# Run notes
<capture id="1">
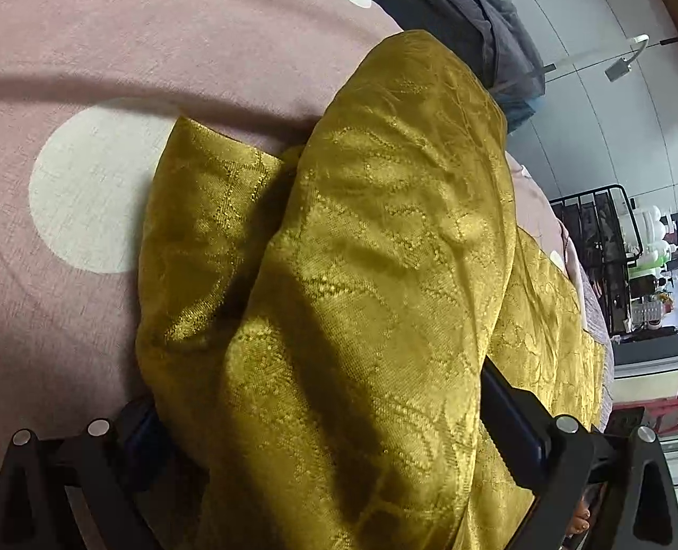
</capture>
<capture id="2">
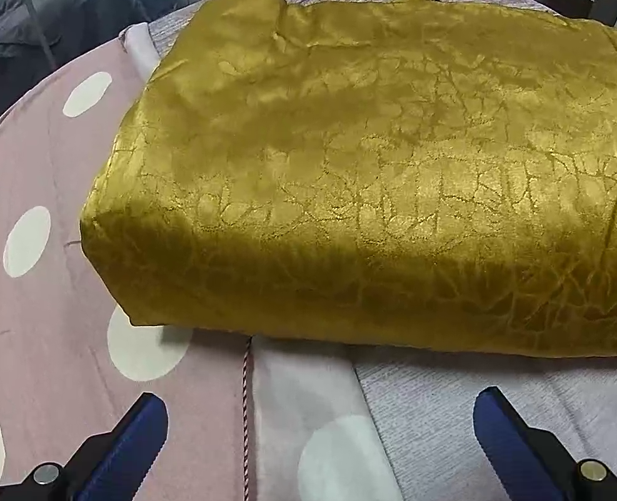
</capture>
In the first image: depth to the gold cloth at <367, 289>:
2.8 in
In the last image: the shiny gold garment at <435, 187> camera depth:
6.1 in
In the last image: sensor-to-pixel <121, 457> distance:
3.1 in
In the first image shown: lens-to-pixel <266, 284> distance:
2.9 in
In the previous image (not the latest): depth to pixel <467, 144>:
4.0 in
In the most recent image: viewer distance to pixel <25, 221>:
11.9 in
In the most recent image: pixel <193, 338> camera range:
9.0 in
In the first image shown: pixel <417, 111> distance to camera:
3.7 in
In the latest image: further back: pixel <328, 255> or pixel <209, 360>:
pixel <209, 360>
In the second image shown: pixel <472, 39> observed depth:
7.7 in
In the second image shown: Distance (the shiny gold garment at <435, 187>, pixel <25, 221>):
14.2 in
